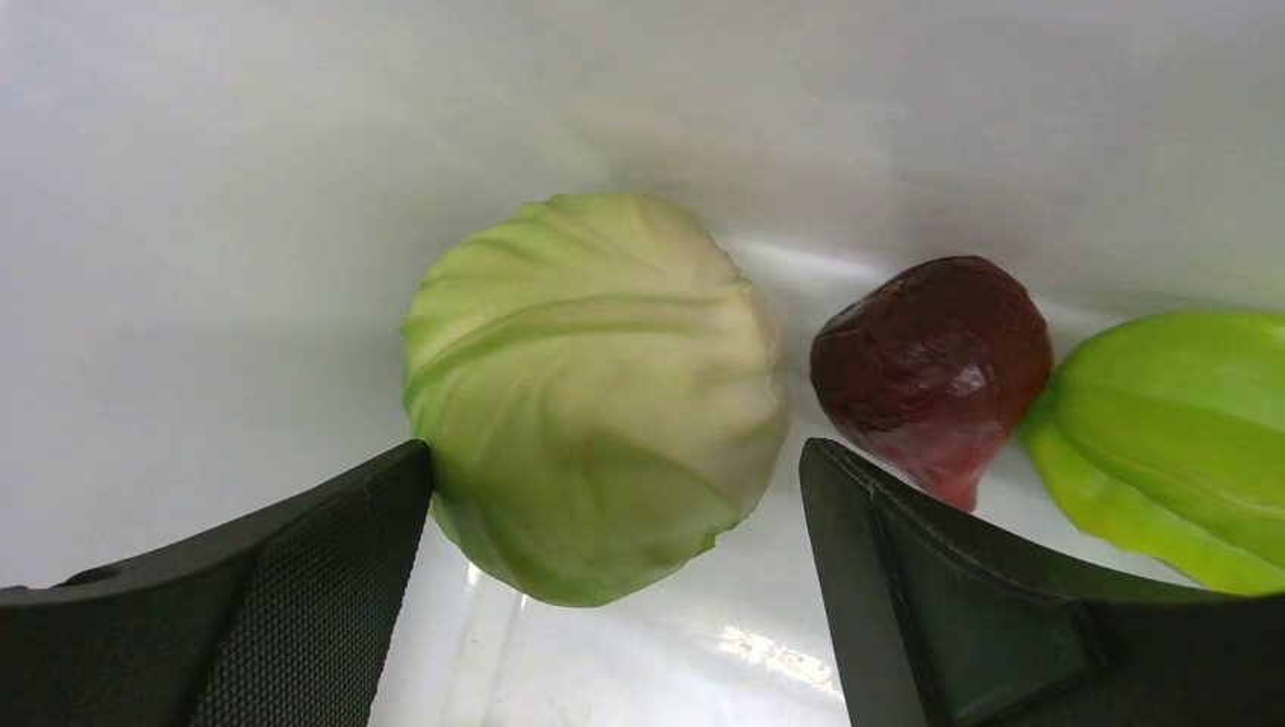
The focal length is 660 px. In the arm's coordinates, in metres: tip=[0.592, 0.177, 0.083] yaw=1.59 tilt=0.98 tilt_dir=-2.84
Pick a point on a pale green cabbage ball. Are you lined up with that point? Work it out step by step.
Pale green cabbage ball: at (594, 391)
Spot straight below the gripper: (616, 453)
Error right in the picture ≈ 0.004 m
Error up in the picture ≈ 0.014 m
Picture right, in the arm's axes = (cos(yaw), sin(yaw)) = (cos(1.59), sin(1.59)) = (-0.019, 1.000)
Picture up, in the arm's axes = (-sin(yaw), cos(yaw)) = (-1.000, -0.019)
Move = error right · picture right + error up · picture up = 0.004 · (-0.019, 1.000) + 0.014 · (-1.000, -0.019) = (-0.014, 0.004) m
Goal = tip + move = (0.592, 0.177) + (-0.014, 0.004) = (0.578, 0.181) m
Length of the move = √((-0.014)² + 0.004²) = 0.015 m
Lined up (within 0.02 m)? 0.015 < 0.02, so yes
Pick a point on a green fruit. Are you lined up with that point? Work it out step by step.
Green fruit: at (1175, 438)
Spot straight below the gripper: (616, 453)
Error right in the picture ≈ 0.107 m
Error up in the picture ≈ 0.005 m
Picture right, in the arm's axes = (cos(yaw), sin(yaw)) = (cos(1.59), sin(1.59)) = (-0.019, 1.000)
Picture up, in the arm's axes = (-sin(yaw), cos(yaw)) = (-1.000, -0.019)
Move = error right · picture right + error up · picture up = 0.107 · (-0.019, 1.000) + 0.005 · (-1.000, -0.019) = (-0.007, 0.107) m
Goal = tip + move = (0.592, 0.177) + (-0.007, 0.107) = (0.585, 0.284) m
Length of the move = √((-0.007)² + 0.107²) = 0.107 m
Lined up (within 0.02 m)? 0.107 ≥ 0.02, so no
